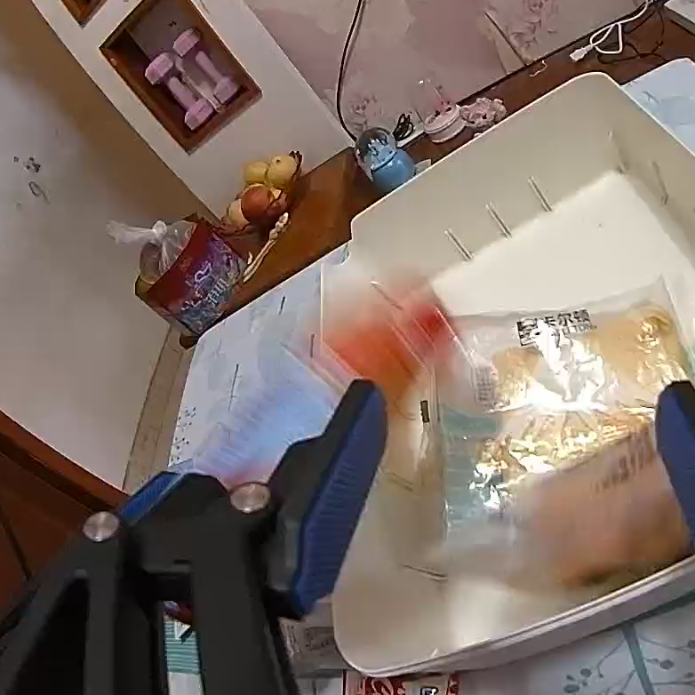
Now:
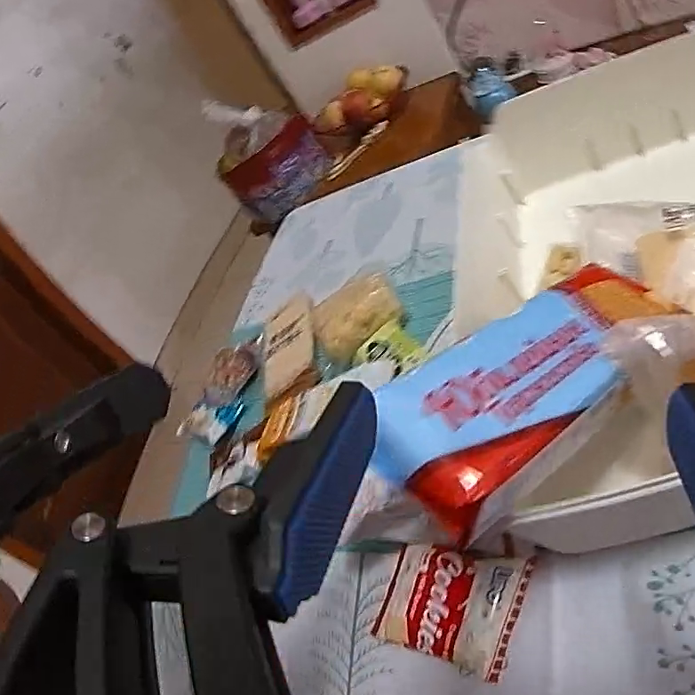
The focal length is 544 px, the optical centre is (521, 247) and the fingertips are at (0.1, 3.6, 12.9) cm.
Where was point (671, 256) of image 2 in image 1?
[526, 379]
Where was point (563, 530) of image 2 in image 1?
[478, 650]
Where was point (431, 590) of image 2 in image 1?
out of view
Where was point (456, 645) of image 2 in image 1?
out of view
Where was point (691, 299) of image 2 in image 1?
[548, 432]
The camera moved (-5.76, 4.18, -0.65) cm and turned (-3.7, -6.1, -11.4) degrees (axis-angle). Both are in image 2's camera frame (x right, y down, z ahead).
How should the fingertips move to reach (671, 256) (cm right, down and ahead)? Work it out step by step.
In image 1: (526, 379)
Lens distortion: small
Corrected for the turn = (526, 379) rotated by (3.7, 6.1, 11.4) degrees = (561, 347)
Shift in x = 561 − 671 = -110 px
Pixels from centre = 561 − 521 = 40 px
Depth = (focal length × move right − pixels from centre × move ahead) / shift = (544 × (-5.76) − 40 × (-0.65)) / (-110) = (-3133.44 − (-26)) / (-110) = -3107.44 / (-110) = 28.2 cm
Right of the camera ≈ 8.0 cm
Down from the camera ≈ 0.4 cm
From the fingertips = (right, down, depth) − fingertips = (8.0, 0.4, 28.2) − (0.1, 3.6, 12.9) = (7.9, -3.2, 15.3) cm
Between the fingers? no
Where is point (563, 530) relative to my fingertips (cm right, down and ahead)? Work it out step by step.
In image 1: (478, 650)
Lens distortion: too large to triangulate
Depth ≈ 19.2 cm
Right of the camera ≈ 1.6 cm
Down from the camera ≈ 11.0 cm
From the fingertips = (right, down, depth) − fingertips = (1.6, 11.0, 19.2) − (0.1, 3.6, 12.9) = (1.5, 7.4, 6.3) cm
Between the fingers? no
